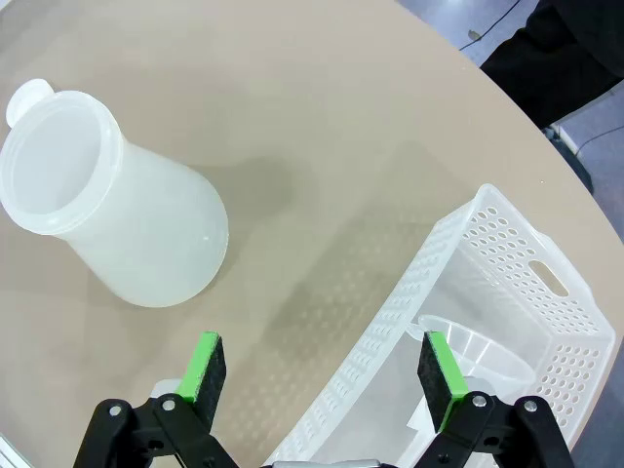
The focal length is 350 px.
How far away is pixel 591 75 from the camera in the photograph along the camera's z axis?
1.738 ft

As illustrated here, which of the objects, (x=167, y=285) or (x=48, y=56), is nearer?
(x=167, y=285)

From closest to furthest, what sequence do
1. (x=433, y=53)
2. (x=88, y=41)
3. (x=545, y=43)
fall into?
(x=88, y=41), (x=433, y=53), (x=545, y=43)

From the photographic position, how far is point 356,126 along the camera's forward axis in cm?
28.9

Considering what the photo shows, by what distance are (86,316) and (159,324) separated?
63mm

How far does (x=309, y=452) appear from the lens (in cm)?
18.0

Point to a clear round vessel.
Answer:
(477, 352)

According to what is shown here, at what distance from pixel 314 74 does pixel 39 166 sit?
251 mm

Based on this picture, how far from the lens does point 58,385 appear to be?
0.713ft

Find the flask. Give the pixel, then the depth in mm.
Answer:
(107, 196), 95 mm

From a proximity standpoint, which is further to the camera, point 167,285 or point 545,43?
point 545,43

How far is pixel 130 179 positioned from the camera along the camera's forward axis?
4.19 inches

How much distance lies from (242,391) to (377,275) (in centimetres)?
13.9

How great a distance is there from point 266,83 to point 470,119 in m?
0.20

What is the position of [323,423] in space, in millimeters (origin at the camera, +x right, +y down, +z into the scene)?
(6, 112, 194)

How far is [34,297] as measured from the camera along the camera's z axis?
223 millimetres

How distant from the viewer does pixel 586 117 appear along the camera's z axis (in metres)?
1.45

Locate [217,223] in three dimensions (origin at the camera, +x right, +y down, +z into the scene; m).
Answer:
(-0.065, -0.010, 0.232)

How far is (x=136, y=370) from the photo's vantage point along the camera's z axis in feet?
0.76
